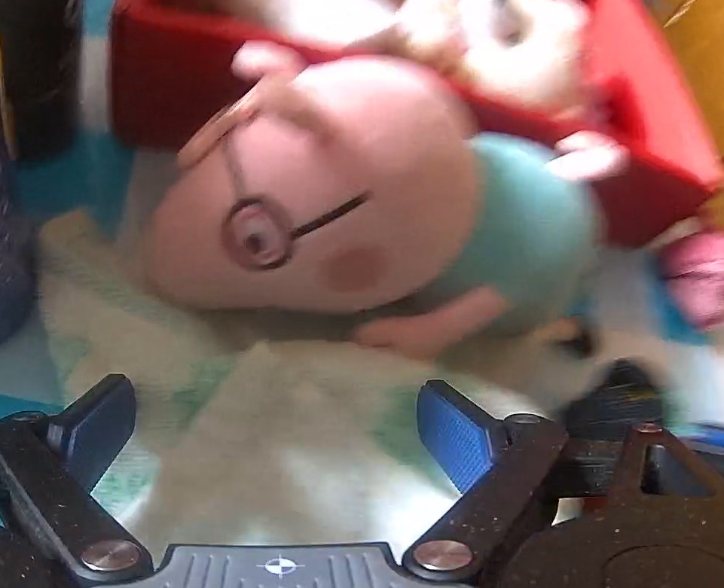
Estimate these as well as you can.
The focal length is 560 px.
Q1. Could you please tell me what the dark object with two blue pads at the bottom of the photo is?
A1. A robotic gripper

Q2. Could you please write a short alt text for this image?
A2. A pink plush character lies on its side in front of a robot gripper's open jaws.

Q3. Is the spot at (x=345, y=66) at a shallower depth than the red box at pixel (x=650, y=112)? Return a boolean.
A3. True

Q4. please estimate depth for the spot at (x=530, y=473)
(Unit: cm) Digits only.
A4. 8.6

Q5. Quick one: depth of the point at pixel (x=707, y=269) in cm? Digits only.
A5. 26.5

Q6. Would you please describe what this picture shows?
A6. A slightly blurry view past a black gripper shows a pink and teal soft toy lying by a pale cloth, with a red container holding cream-colored items behind it.

